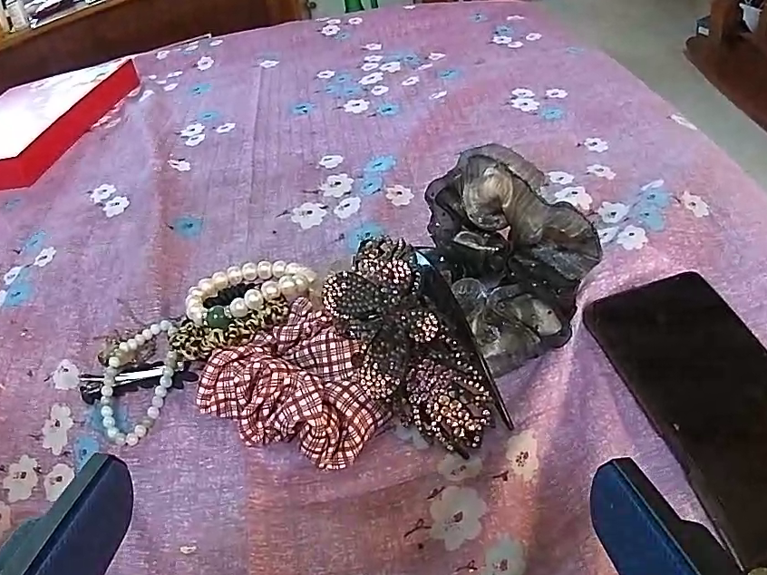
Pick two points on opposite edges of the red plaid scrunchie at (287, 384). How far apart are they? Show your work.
True size: about 6.8 cm
Edge pixels: (243, 345), (366, 442)
Size in pixels = sqrt((366 - 243)^2 + (442 - 345)^2) = 157 px
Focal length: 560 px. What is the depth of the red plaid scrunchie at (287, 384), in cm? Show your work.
Depth = focal length * true size / size in pixels = 560 * 6.8 / 157 = 24.3 cm
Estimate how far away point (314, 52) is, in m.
0.598
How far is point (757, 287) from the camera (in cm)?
25.0
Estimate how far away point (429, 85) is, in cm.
48.6
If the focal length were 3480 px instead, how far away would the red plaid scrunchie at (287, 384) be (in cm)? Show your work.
Depth = focal length * true size / size in pixels = 3480 * 6.8 / 157 = 150.7 cm
